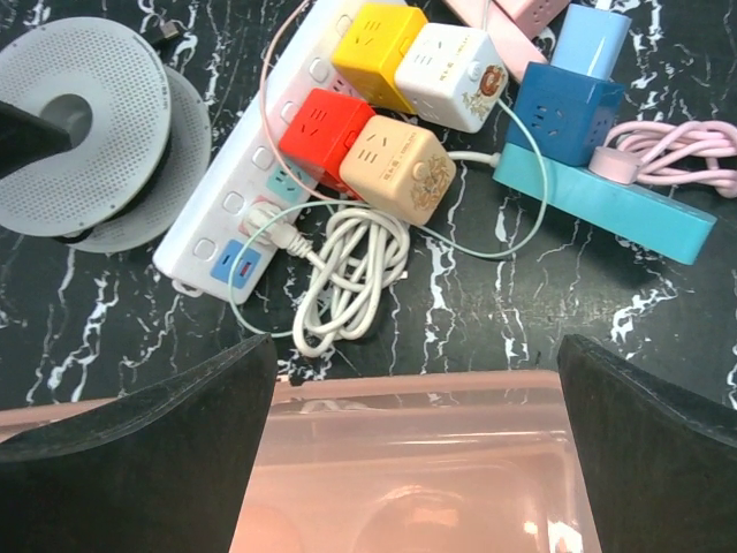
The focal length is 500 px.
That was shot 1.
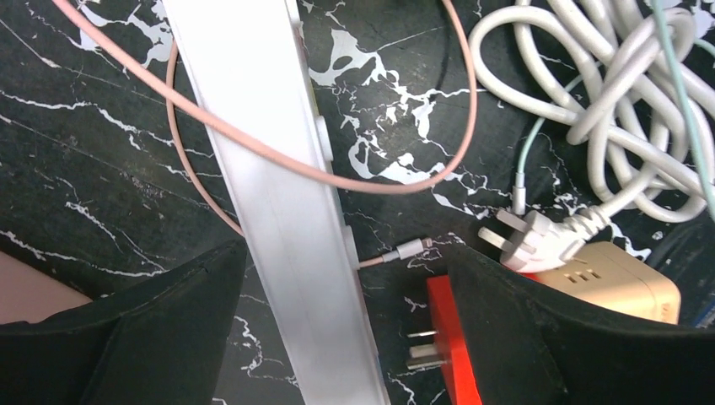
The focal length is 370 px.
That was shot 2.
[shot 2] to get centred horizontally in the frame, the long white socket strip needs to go right.
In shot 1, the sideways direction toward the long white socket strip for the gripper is left.
